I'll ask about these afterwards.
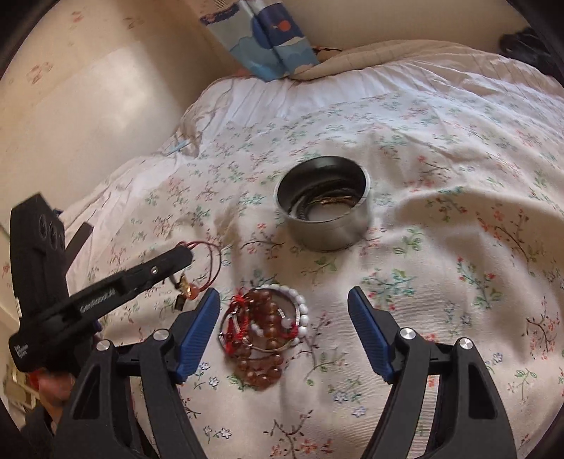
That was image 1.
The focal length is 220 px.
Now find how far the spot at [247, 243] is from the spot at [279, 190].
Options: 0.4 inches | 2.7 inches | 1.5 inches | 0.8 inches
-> 2.7 inches
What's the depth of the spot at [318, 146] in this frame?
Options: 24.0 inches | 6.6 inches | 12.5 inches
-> 12.5 inches
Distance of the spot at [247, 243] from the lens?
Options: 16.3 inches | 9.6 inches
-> 9.6 inches
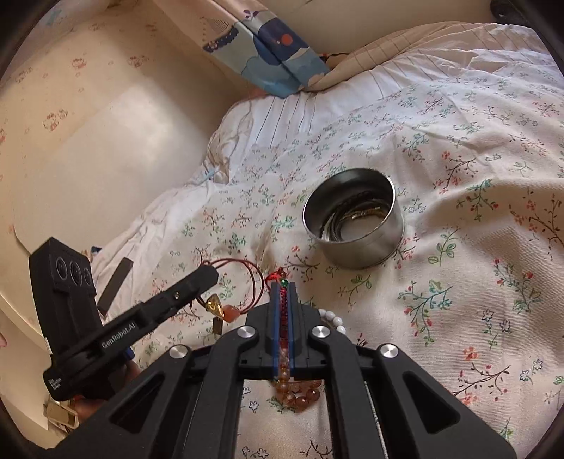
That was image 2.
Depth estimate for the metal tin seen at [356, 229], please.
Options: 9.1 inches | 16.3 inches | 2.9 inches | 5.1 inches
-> 9.1 inches
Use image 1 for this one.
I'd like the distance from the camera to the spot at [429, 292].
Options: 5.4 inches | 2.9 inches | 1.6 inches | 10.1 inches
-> 5.4 inches
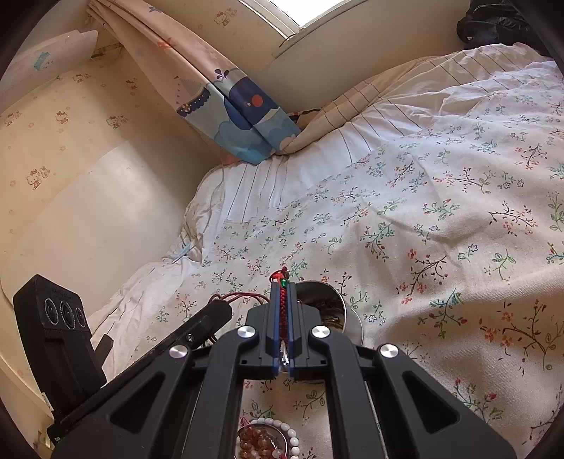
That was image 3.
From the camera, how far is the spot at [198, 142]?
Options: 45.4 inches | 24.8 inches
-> 45.4 inches
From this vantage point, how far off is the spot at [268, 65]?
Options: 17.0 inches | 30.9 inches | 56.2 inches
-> 30.9 inches
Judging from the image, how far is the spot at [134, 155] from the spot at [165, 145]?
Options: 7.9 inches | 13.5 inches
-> 7.9 inches
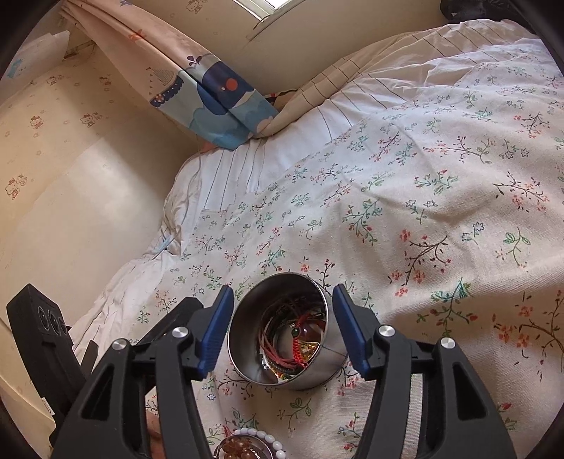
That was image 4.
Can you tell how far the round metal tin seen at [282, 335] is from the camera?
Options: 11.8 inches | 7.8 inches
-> 7.8 inches
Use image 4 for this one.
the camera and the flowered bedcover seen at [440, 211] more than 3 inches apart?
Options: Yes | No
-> Yes
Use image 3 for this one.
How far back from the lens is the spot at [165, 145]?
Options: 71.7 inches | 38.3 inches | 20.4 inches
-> 38.3 inches
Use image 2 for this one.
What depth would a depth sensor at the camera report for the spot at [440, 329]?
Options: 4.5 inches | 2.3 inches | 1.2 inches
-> 4.5 inches
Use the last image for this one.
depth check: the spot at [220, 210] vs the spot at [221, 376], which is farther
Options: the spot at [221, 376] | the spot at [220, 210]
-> the spot at [220, 210]
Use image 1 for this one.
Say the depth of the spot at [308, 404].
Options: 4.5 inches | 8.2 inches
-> 4.5 inches
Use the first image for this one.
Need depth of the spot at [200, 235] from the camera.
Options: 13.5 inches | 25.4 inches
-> 13.5 inches
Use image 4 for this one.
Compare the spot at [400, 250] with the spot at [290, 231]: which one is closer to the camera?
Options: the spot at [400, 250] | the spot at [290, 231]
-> the spot at [400, 250]
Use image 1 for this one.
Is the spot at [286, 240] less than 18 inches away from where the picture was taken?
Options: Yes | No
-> Yes
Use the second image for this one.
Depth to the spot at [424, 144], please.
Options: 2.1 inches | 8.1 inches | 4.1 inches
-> 8.1 inches
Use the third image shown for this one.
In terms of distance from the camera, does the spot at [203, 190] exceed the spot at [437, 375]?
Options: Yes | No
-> Yes
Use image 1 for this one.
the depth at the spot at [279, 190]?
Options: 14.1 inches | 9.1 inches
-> 9.1 inches
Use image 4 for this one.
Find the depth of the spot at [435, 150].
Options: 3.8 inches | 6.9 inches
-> 6.9 inches
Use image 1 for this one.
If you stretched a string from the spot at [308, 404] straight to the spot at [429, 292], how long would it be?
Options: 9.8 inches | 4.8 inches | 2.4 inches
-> 4.8 inches
